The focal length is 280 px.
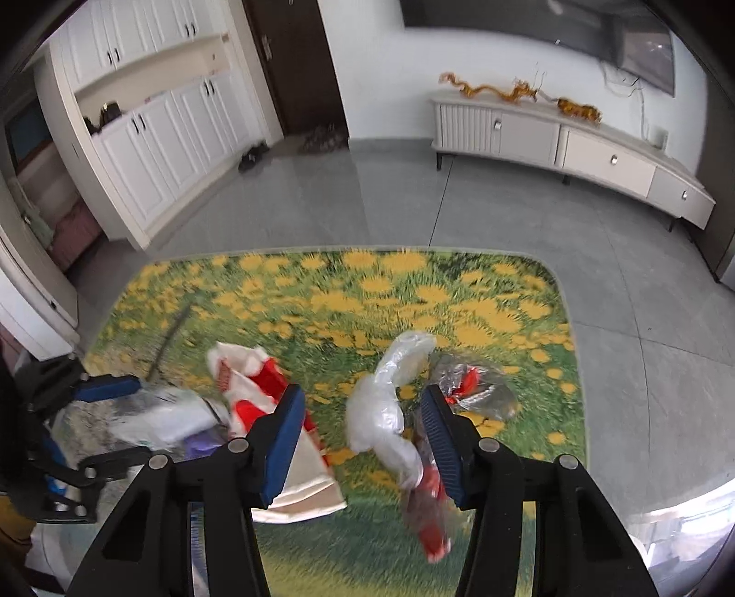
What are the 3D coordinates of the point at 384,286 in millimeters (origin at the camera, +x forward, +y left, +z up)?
(242, -19, 29)

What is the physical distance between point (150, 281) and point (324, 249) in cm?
28.4

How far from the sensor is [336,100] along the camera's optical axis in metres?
1.84

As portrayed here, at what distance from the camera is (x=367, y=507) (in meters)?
0.14

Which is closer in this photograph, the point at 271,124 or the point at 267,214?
the point at 267,214

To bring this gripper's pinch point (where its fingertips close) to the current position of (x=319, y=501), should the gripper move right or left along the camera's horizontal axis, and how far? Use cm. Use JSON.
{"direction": "left", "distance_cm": 2.6}

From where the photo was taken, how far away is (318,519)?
0.455 ft

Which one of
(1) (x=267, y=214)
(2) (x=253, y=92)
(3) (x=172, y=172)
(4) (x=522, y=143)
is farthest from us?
(2) (x=253, y=92)

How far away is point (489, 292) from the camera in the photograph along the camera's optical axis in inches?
8.57

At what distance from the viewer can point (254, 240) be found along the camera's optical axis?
1.19 meters

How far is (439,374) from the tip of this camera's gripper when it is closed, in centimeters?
5.7

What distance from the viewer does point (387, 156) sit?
150.3cm

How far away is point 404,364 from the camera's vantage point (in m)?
0.17

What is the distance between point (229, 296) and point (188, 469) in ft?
0.79

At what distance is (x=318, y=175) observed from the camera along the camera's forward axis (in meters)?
1.50

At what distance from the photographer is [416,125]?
136.2 centimetres

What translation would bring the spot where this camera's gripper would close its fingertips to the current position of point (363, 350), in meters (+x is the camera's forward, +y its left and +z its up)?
(0.078, 0.001, 0.014)

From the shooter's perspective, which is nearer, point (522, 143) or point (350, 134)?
point (522, 143)

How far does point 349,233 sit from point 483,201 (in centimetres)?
60.6

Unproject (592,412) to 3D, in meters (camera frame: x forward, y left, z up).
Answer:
(0.511, -0.582, -0.235)

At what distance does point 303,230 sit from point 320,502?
1143 mm

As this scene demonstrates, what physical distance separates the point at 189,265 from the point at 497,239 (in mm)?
968

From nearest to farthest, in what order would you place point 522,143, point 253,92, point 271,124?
point 522,143, point 253,92, point 271,124

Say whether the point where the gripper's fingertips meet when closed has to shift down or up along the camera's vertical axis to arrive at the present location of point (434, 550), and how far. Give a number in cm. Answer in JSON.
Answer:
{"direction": "down", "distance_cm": 6.2}

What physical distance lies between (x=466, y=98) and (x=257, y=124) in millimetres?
1936

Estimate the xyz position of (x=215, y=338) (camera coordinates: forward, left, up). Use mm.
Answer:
(243, 140, -17)
